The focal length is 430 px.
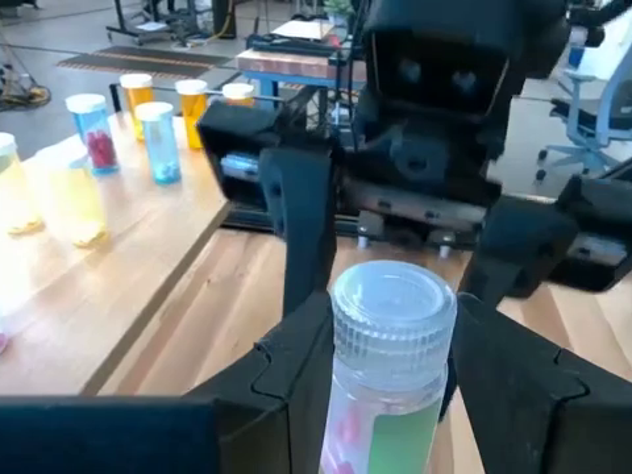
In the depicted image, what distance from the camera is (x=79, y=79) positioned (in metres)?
3.640

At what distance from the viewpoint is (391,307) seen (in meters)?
0.102

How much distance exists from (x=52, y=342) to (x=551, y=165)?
2812mm

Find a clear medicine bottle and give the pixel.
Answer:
[387,345]

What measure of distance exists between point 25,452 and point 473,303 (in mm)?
83

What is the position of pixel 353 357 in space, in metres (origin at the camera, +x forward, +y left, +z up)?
(0.103, -0.009, -0.029)

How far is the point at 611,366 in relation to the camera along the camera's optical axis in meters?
0.380

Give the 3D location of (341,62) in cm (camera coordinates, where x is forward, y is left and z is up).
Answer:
(138.2, -8.6, 56.5)

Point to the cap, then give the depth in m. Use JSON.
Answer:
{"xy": [394, 319], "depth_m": 0.099}

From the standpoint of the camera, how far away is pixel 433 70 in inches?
5.79

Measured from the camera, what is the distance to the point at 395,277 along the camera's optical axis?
0.111m

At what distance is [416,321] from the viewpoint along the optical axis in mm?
98

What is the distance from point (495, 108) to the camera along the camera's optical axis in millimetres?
152

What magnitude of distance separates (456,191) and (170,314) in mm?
360

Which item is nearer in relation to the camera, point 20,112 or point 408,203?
point 408,203

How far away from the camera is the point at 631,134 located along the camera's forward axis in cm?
217.8

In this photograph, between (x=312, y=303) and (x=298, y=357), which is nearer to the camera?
(x=298, y=357)

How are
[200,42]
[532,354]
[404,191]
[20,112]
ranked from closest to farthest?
[532,354] < [404,191] < [20,112] < [200,42]
